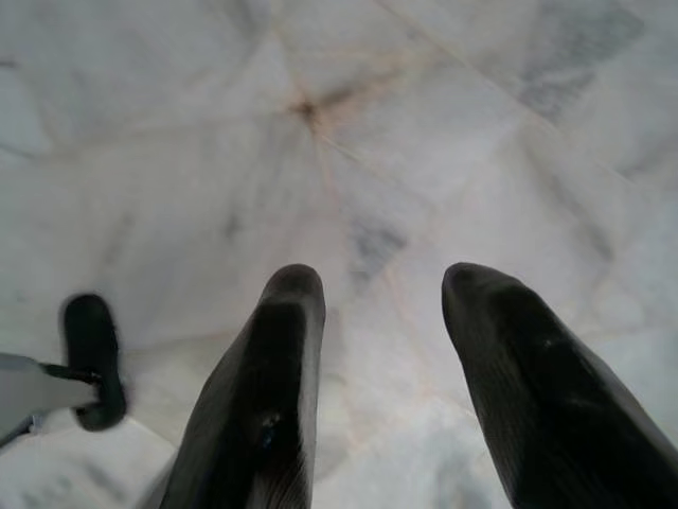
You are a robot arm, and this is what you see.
Find the distance between the spot at pixel (352,194) and the spot at pixel (323,81).
A. 2.0cm
B. 19.0cm
C. 4.3cm
D. 9.0cm
B
How far is the spot at pixel (461,118) from where the picture was taken?
A. 69.7cm
B. 148.7cm
A
depth of the spot at pixel (535,99)
A. 139.4cm
B. 71.6cm
B
Report the depth value at the spot at pixel (323,81).
A. 68.7cm
B. 108.6cm
C. 171.6cm
D. 271.1cm
A
In this picture, how far from the camera is the spot at pixel (538,156)?
A. 7.3cm
B. 15.6cm
C. 70.7cm
D. 33.2cm
C
Distance of the spot at pixel (402,152) from the lens?
A. 28.3cm
B. 68.7cm
C. 44.1cm
D. 18.2cm
B
In this photo, does the spot at pixel (287,48) lie less than 40cm from the point the shot was taken from?
A. Yes
B. No
B
